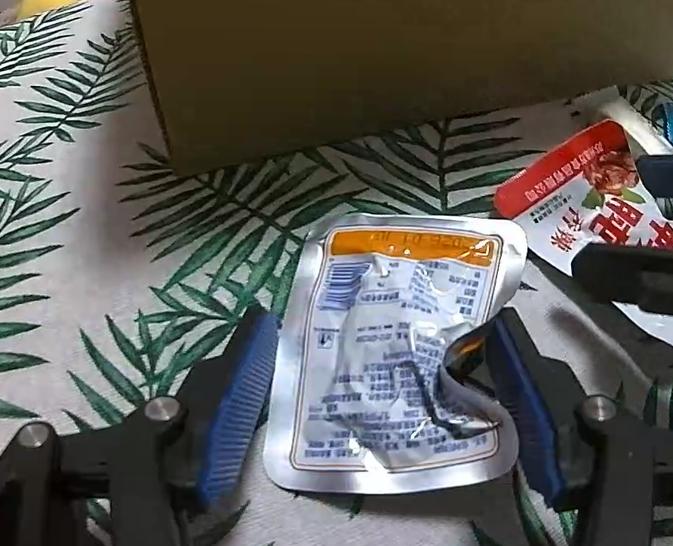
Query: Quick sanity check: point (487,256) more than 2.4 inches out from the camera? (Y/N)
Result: Y
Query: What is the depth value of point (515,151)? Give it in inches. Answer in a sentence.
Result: The distance between the lens and point (515,151) is 7.2 inches.
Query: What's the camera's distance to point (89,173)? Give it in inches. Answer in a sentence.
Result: The depth of point (89,173) is 6.8 inches.
